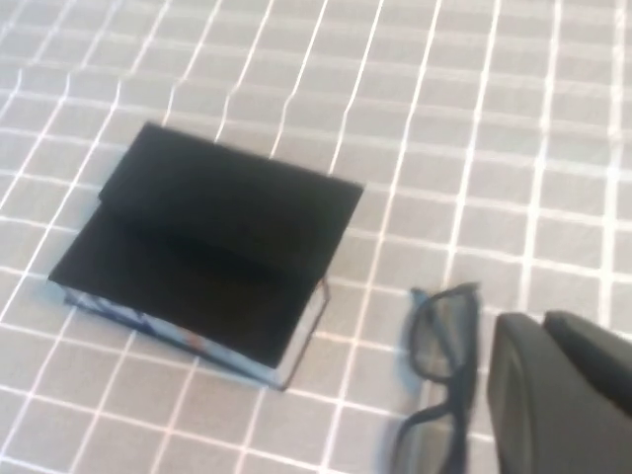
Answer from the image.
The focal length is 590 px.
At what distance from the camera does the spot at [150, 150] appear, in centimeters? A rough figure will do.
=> 42 centimeters
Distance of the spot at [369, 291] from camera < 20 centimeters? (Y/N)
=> N
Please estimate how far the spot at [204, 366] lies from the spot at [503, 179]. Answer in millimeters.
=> 245 millimeters
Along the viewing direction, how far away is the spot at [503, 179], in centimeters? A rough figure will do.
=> 43 centimeters
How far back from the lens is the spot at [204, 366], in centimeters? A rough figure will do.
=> 38 centimeters
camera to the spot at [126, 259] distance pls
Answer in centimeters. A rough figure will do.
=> 38 centimeters
